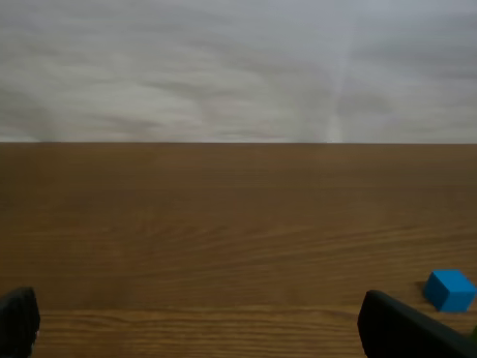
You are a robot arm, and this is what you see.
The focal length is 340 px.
Query: What lateral direction should the gripper take to retreat from the blue cube seen at 451,291?
(A) left
(B) right
Result: A
Query: Is 0.2 m of forward travel enough to carry the fingertips beyond the point where they line up with the blue cube seen at 451,291?
(A) No
(B) Yes
Result: B
